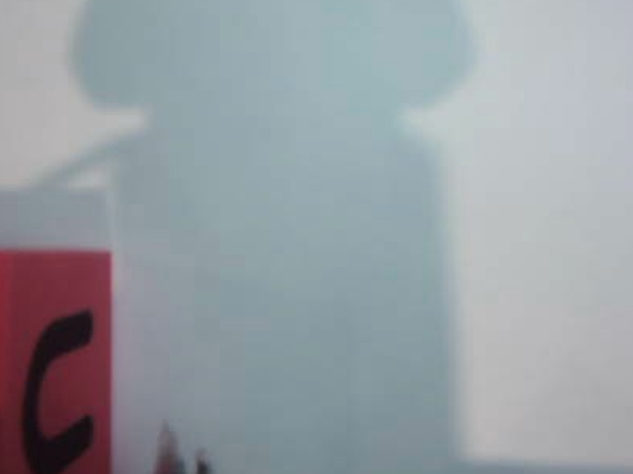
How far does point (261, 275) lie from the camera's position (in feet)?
0.491

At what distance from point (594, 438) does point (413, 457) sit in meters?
0.035

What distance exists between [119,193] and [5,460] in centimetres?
6.4

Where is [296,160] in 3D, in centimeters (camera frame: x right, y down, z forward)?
(-0.4, -1.6, 15.1)

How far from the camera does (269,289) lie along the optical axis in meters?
0.150

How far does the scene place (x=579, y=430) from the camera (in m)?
0.147

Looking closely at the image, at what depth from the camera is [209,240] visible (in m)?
0.150

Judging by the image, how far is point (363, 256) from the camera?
150 mm

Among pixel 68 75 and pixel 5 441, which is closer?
pixel 5 441

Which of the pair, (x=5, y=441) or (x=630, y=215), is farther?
(x=630, y=215)

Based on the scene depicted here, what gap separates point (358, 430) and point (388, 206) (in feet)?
0.150

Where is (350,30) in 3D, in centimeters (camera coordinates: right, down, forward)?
(0.7, -4.4, 15.3)

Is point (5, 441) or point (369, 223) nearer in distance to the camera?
point (5, 441)

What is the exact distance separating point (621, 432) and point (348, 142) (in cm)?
7.7

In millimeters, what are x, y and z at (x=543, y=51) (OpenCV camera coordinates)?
(47, -38, 152)

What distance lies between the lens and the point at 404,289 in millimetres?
149

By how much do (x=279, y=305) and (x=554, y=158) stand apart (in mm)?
63

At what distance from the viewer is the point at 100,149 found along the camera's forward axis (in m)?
0.151

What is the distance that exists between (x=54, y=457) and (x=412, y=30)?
0.354 ft

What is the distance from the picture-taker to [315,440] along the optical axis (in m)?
0.148

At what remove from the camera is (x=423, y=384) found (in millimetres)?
148
